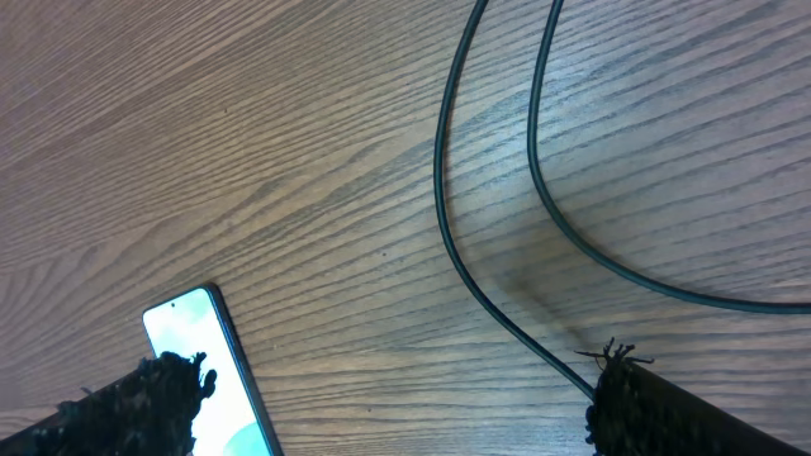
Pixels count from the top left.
sideways move to the phone at x=228, y=393: left by 12.1cm
depth reading for the phone at x=228, y=393: 28.5cm
lateral move to align with the charger at x=440, y=157: right by 2.0cm
the charger at x=440, y=157 up/down offset (gripper frame): up by 1.2cm
the phone at x=228, y=393 vertical offset from gripper line, tool frame: down by 15.3cm
